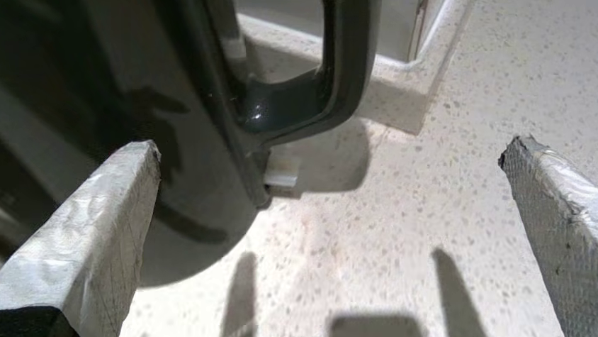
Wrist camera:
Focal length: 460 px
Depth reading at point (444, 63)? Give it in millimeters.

Roughly 292 millimetres.

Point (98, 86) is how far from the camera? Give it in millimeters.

Roughly 148 millimetres.

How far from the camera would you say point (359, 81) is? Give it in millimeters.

Roughly 175 millimetres.

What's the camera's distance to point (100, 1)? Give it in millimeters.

Roughly 128 millimetres.

